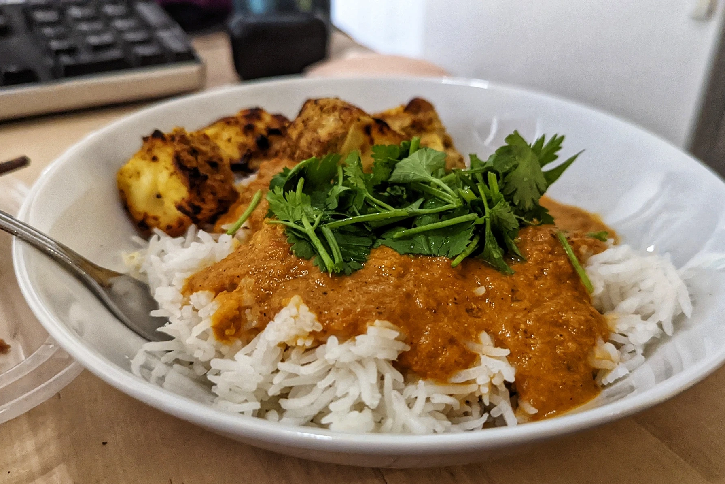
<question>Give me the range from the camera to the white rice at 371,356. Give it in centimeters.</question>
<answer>19.7 cm</answer>
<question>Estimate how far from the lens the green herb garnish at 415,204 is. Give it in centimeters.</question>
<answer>22.9 cm</answer>
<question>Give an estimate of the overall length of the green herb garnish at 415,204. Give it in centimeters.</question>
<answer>10.0 cm</answer>
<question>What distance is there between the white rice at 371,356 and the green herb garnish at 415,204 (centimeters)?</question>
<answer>5.4 cm</answer>
